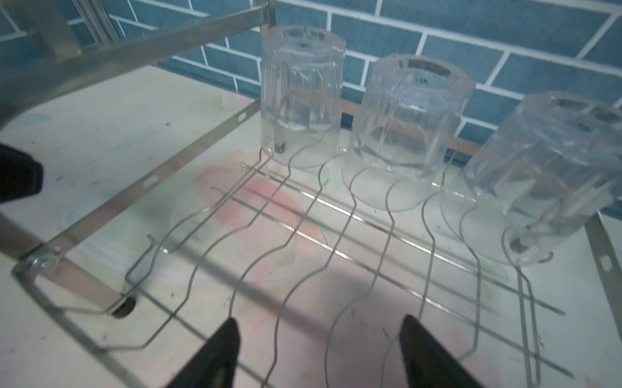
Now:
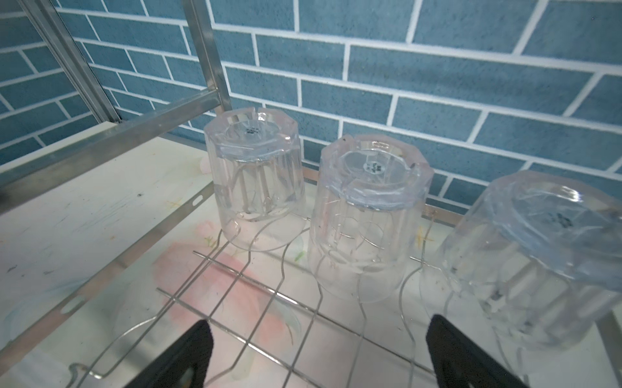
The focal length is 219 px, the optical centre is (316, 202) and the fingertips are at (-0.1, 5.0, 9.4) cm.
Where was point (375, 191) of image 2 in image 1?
[425, 94]
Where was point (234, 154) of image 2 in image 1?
[289, 61]
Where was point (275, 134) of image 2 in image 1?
[328, 46]
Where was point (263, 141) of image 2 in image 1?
[318, 50]
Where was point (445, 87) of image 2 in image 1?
[474, 25]
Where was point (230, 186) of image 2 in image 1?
[278, 100]
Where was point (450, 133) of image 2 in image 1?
[471, 74]
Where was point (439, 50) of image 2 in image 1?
out of view
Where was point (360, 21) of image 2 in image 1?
out of view
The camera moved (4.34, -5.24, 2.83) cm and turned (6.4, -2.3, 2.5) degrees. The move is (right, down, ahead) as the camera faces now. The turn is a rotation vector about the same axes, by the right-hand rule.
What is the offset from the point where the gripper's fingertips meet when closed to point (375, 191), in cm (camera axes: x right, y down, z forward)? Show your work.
Same point in image 1: (425, 94)
Lens distortion: small
Corrected for the turn = (425, 94) rotated by (-6.4, 2.3, -2.5) degrees = (426, 117)
Disparity in y = 117 − 191 = -74 px
Pixels from centre = 117 − 202 = -85 px
Depth = (focal length × move down − pixels from centre × move ahead) / disparity = (219 × (-5.24) − (-85) × 2.83) / (-74) = (-1147.56 − (-240.55)) / (-74) = -907.01 / (-74) = 12.3 cm
Right of the camera = (x − centre x) × depth / focal length = (375 − 316) × 12.3 / 219 = 3.3 cm
Down from the camera = (y − centre y) × depth / focal length = (191 − 202) × 12.3 / 219 = -0.6 cm
From the fingertips = (right, down, depth) − fingertips = (3.3, -0.6, 12.3) − (-0.1, 5.0, 9.4) = (3.4, -5.6, 2.9) cm
Between the fingers? no
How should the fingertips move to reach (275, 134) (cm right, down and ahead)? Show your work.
Same point in image 1: (328, 46)
Lens distortion: small
Corrected for the turn = (328, 46) rotated by (-6.4, 2.3, -2.5) degrees = (330, 79)
Disparity in x = 330 − 275 = 55 px
Pixels from centre = 330 − 316 = 14 px
Depth = (focal length × move right − pixels from centre × move ahead) / disparity = (219 × 4.34 − 14 × 2.83) / 55 = (950.46 − 39.62) / 55 = 910.84 / 55 = 16.6 cm
Right of the camera ≈ -3.1 cm
Down from the camera ≈ -4.8 cm
From the fingertips = (right, down, depth) − fingertips = (-3.1, -4.8, 16.6) − (-0.1, 5.0, 9.4) = (-3.0, -9.8, 7.2) cm
Between the fingers? no
